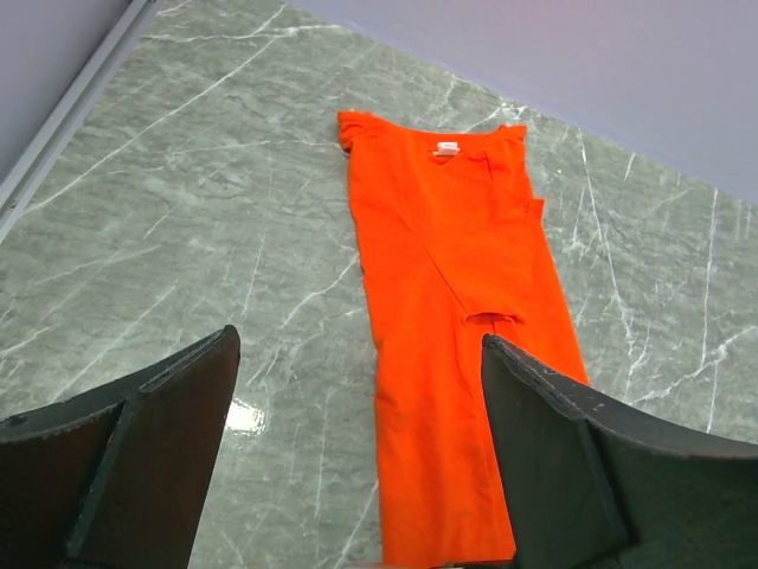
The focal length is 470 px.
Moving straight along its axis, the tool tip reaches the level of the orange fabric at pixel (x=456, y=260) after 238 millimetres.
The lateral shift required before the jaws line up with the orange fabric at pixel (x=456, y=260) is 82 millimetres right.
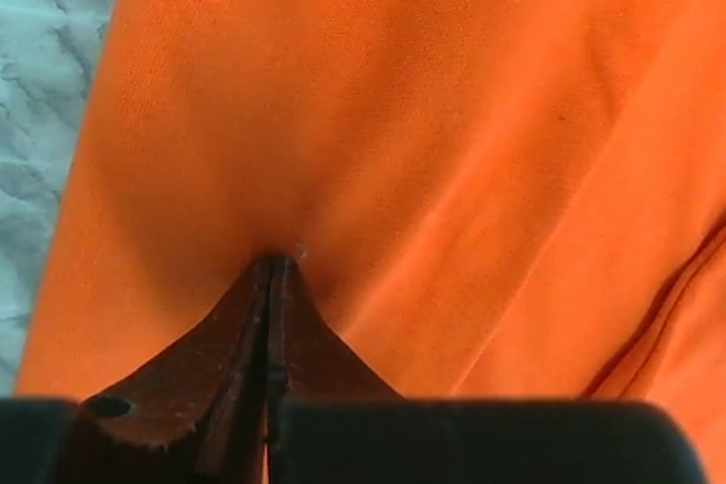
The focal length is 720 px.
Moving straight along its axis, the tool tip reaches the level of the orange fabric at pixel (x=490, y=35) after 21 millimetres.
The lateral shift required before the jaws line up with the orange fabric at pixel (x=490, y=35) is 40 millimetres right.
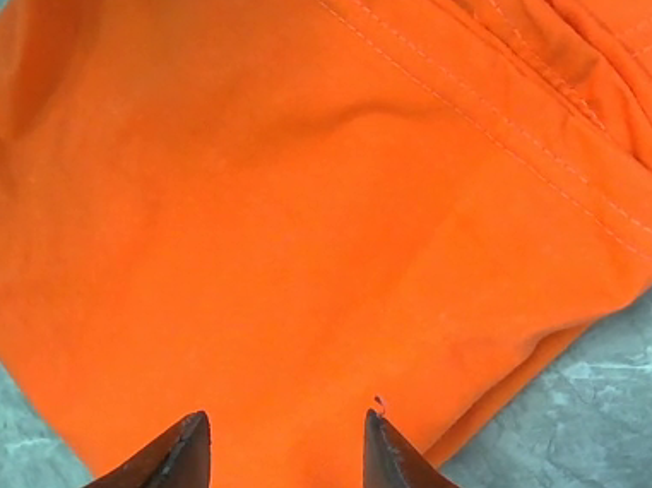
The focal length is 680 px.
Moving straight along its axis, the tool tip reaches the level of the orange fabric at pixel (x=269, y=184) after 91 millimetres.
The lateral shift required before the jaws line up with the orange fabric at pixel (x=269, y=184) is 7 millimetres left.
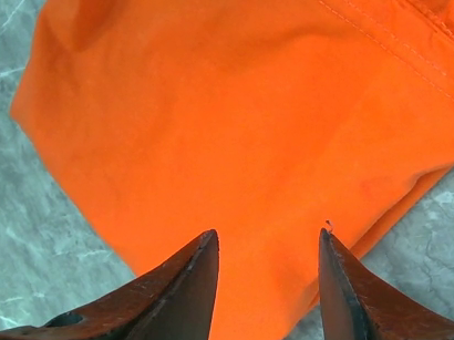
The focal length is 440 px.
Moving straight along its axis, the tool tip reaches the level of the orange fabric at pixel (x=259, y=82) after 87 millimetres.
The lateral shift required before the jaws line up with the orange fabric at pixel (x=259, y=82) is 6 millimetres left.
